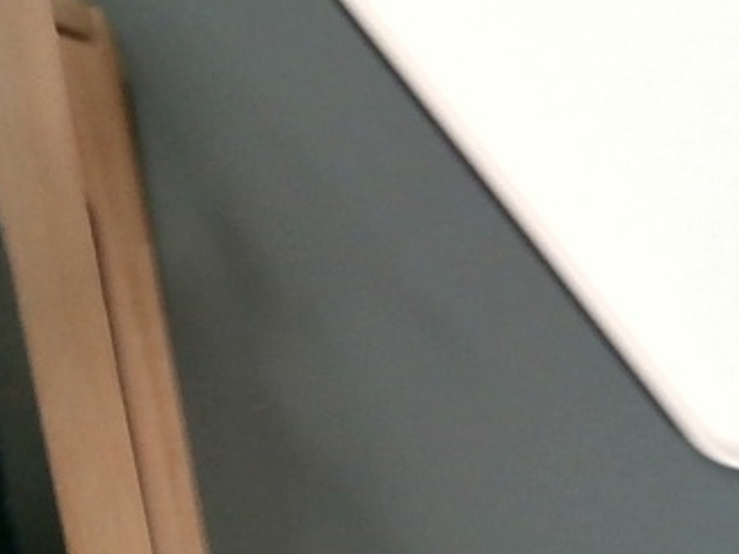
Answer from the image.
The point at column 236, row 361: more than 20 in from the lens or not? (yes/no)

no

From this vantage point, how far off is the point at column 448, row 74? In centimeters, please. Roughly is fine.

37

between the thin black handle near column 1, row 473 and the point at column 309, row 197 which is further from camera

point at column 309, row 197

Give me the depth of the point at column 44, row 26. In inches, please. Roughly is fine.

9

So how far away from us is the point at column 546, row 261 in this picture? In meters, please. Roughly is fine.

0.38

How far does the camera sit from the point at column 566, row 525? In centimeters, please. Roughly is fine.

39

